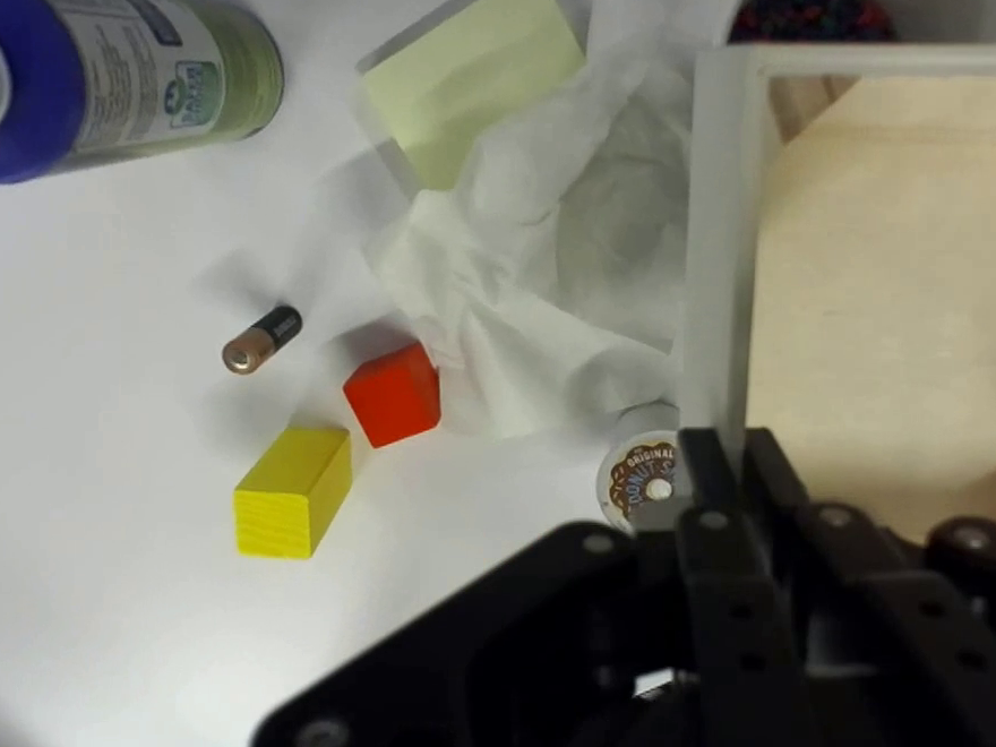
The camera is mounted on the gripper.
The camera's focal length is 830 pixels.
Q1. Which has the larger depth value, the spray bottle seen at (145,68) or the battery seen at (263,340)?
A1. The battery is farther.

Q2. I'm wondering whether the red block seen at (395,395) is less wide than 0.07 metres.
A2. Yes

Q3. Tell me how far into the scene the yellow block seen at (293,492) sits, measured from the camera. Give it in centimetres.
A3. Around 30.2 centimetres.

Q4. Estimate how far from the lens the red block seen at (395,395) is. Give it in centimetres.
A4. 32.0 centimetres from the camera.

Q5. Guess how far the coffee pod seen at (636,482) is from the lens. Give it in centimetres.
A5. That's 31.6 centimetres.

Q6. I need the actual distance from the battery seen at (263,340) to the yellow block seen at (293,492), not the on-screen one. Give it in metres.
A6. Around 0.057 metres.

